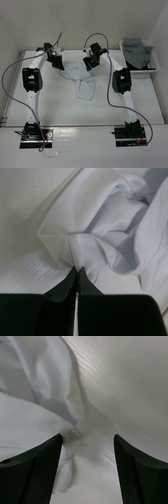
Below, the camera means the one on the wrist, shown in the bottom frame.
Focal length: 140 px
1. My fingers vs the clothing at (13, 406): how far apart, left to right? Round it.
Left: 9 cm.
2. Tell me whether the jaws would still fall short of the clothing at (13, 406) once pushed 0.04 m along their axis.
No.
